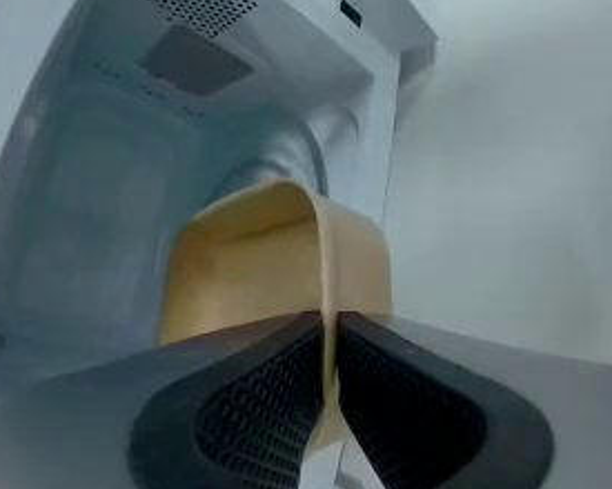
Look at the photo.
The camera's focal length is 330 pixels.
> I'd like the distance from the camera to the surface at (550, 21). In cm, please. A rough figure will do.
Estimated at 16 centimeters.
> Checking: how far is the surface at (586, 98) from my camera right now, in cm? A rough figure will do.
The surface at (586, 98) sits about 15 centimeters away.
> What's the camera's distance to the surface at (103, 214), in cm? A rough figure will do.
It's roughly 34 centimeters from the lens.
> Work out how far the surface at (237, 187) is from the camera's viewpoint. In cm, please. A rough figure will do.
It's about 31 centimeters away.
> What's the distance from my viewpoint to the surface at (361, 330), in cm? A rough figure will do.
Roughly 11 centimeters.
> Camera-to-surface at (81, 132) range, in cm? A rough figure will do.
Its depth is about 30 centimeters.
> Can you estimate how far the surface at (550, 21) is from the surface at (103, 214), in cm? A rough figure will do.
My estimate is 44 centimeters.
